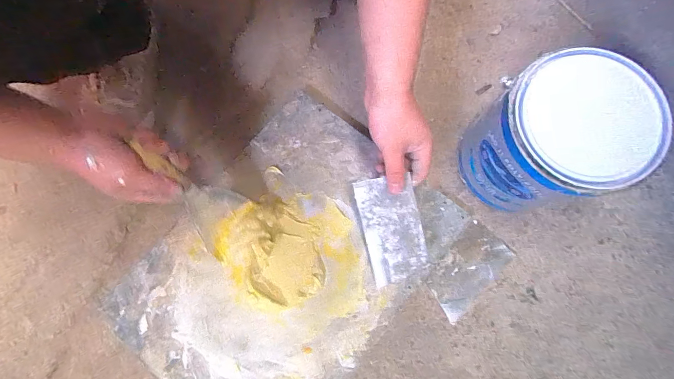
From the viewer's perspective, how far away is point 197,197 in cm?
41.7

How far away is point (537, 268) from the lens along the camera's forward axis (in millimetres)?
447

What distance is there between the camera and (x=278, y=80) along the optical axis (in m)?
0.52

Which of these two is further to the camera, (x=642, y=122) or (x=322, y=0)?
(x=322, y=0)

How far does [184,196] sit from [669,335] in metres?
0.66

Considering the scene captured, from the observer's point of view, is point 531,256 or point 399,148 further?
point 531,256

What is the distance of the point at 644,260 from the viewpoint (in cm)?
44.2

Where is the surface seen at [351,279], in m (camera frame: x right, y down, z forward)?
(0.020, 0.122, 0.436)

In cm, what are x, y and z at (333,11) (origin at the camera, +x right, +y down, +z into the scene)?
(-0.7, -30.5, 54.8)

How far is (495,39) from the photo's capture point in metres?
0.53

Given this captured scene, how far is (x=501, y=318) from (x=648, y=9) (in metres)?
0.72

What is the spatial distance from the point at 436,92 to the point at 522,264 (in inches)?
11.33

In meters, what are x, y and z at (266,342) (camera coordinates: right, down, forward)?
(-0.092, 0.202, 0.422)

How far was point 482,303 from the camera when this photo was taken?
437 millimetres

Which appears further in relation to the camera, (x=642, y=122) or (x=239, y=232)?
(x=239, y=232)

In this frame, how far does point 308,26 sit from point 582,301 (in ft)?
1.89

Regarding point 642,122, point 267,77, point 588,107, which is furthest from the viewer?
point 267,77

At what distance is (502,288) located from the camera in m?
0.44

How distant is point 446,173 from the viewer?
0.48 m

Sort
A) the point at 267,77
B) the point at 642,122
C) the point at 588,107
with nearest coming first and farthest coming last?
the point at 642,122 → the point at 588,107 → the point at 267,77

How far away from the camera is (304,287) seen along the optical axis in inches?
17.11

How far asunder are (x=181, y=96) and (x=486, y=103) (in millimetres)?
472

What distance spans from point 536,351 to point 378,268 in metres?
0.23
